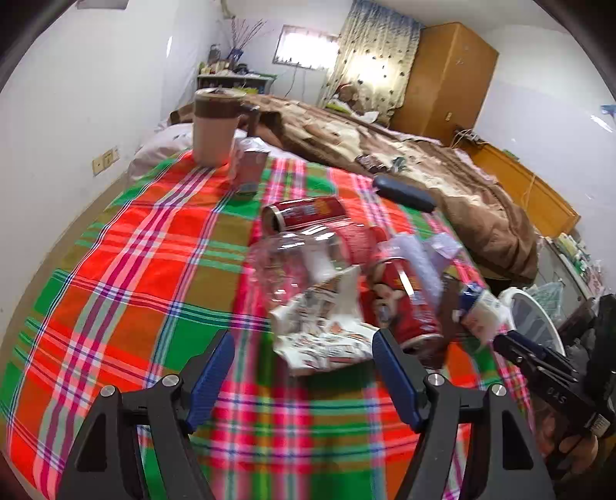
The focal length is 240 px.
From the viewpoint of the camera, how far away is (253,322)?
0.184 metres

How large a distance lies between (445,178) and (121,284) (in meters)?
1.398

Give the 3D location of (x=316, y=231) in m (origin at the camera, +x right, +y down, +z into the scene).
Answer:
(0.009, -0.031, 0.192)

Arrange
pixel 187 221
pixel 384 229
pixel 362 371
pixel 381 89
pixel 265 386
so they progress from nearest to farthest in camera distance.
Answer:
pixel 265 386 → pixel 362 371 → pixel 187 221 → pixel 384 229 → pixel 381 89

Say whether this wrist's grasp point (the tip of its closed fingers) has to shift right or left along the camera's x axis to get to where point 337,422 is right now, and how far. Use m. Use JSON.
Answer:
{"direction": "right", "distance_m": 0.022}

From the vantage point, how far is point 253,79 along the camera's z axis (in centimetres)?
170.9

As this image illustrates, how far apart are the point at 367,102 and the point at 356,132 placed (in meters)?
1.584

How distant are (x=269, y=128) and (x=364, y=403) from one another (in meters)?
0.875

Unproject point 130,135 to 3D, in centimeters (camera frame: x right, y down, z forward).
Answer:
(-108.8, -83.7, 98.9)

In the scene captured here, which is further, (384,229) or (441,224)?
(441,224)

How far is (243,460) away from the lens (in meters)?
0.107

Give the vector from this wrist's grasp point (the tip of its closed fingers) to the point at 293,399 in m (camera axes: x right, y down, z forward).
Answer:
(-0.008, 0.054, 0.015)

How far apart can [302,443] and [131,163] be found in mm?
750

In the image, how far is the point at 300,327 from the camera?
6.42 inches

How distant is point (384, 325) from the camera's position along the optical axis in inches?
7.26

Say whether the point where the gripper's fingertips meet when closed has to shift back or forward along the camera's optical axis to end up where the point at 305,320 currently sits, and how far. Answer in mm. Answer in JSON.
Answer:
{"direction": "forward", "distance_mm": 35}

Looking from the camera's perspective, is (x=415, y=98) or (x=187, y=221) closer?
(x=187, y=221)

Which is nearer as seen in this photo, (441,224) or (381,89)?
(441,224)

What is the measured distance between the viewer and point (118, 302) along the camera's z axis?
0.157 metres

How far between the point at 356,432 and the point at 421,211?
0.424 m

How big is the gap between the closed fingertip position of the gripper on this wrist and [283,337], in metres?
0.025

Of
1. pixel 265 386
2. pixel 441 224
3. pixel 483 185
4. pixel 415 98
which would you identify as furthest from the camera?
pixel 415 98

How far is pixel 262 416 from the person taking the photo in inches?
5.16

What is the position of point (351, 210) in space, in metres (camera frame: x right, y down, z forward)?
(0.070, -0.090, 0.348)

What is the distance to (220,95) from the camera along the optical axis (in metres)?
0.284

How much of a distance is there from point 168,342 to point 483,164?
7.458 feet

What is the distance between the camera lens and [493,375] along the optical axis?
0.609 ft
